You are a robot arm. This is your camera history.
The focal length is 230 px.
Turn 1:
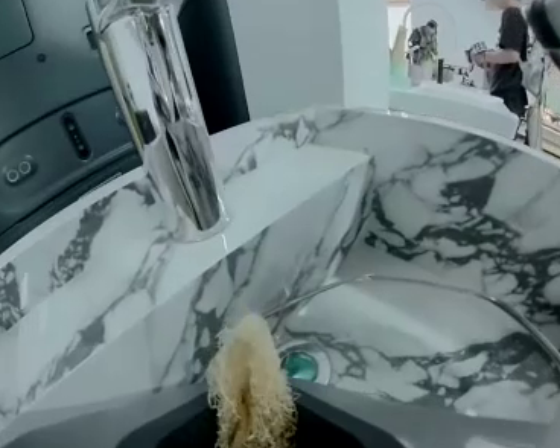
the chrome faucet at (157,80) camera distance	10 cm
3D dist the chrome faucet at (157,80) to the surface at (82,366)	14 cm
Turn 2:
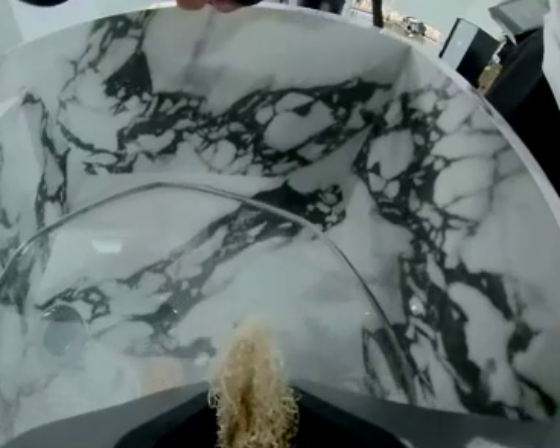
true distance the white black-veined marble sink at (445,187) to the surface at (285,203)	15 cm
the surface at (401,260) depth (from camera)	15 cm
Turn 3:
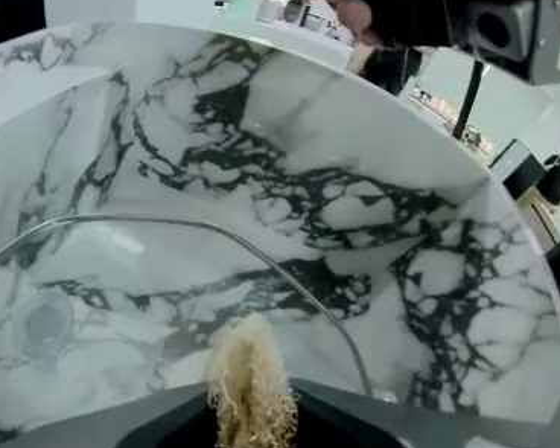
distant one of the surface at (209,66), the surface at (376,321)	the surface at (376,321)
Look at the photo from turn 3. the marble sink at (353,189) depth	20 cm
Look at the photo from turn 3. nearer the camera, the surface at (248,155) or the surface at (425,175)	the surface at (425,175)
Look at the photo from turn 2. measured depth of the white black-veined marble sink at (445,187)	12 cm
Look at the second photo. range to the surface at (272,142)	23 cm
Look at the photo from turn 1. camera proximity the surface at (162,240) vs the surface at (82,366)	the surface at (82,366)
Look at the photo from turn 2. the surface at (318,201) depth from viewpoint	26 cm
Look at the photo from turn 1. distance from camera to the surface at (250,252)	14 cm
